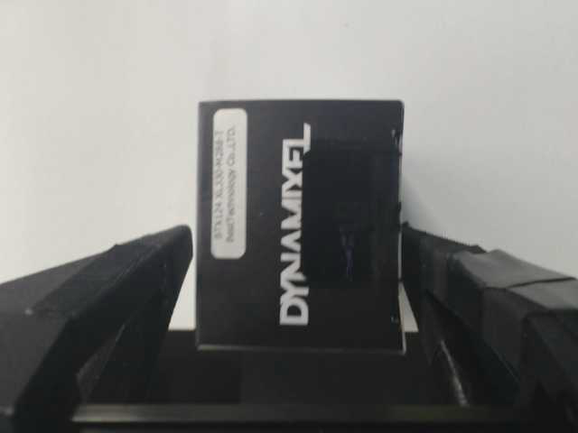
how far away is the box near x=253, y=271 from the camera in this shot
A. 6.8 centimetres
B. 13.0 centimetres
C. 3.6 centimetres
B. 13.0 centimetres
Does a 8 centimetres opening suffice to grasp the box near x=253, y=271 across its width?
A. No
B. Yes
B. Yes
